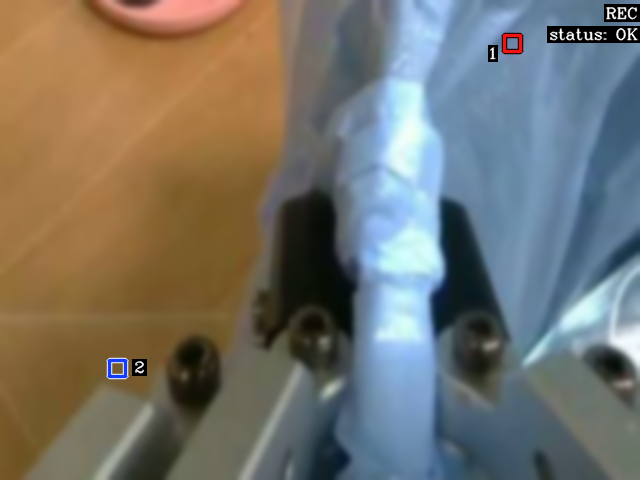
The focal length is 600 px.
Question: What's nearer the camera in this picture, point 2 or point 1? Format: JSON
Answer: {"result": "point 1"}

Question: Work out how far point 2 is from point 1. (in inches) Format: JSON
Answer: {"result_in": 15.1}

